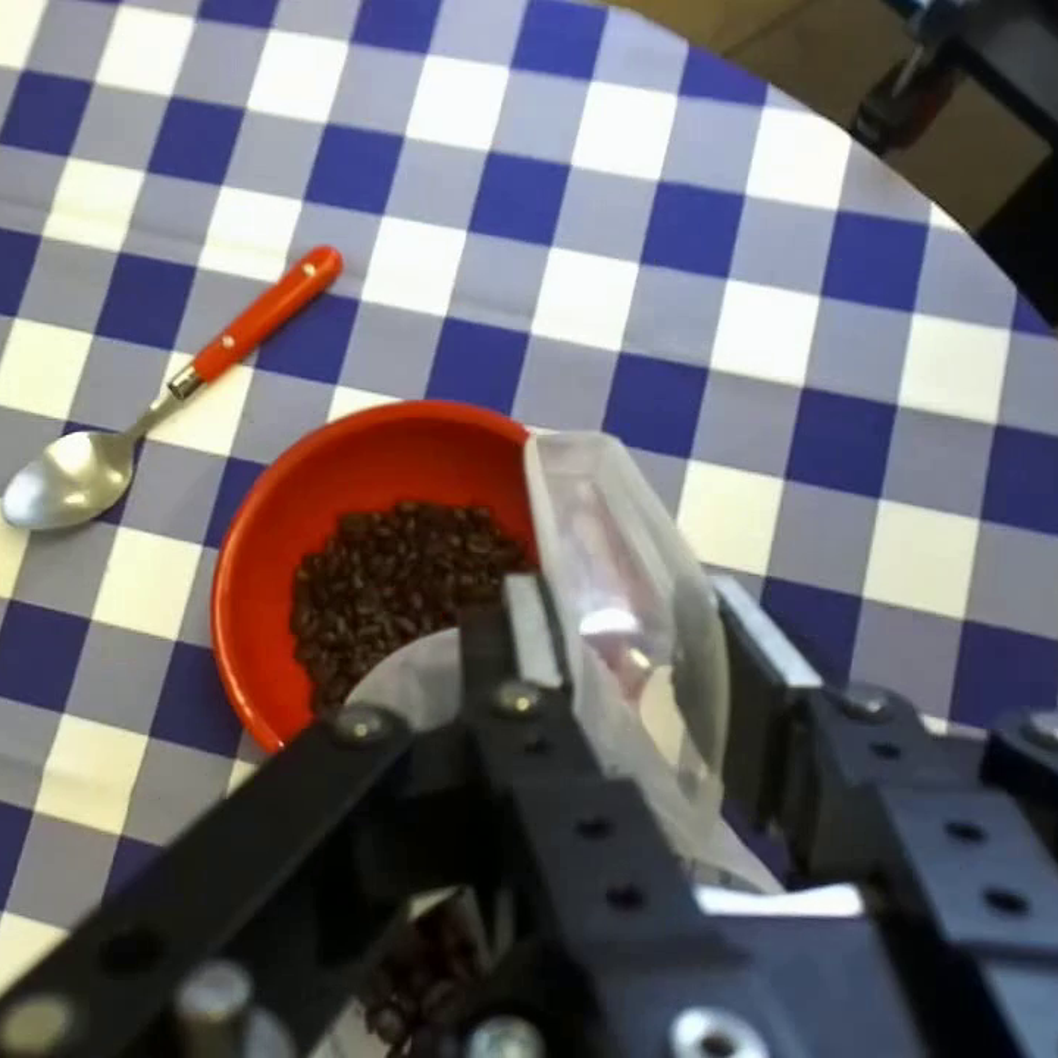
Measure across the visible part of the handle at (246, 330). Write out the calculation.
True size ≈ 9.0 cm
Edge pixels: (196, 374), (339, 252)
Size in the image = √((339 - 196)² + (374 - 252)²) = 188 px
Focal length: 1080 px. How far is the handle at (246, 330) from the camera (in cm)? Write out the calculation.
Distance = focal length · true size / size in the image = 1080 · 9.0 / 188 = 51.7 cm
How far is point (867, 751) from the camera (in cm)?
11.8
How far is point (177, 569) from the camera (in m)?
0.504
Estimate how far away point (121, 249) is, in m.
0.542
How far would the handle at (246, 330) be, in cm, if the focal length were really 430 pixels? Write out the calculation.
Distance = focal length · true size / size in the image = 430 · 9.0 / 188 = 20.6 cm
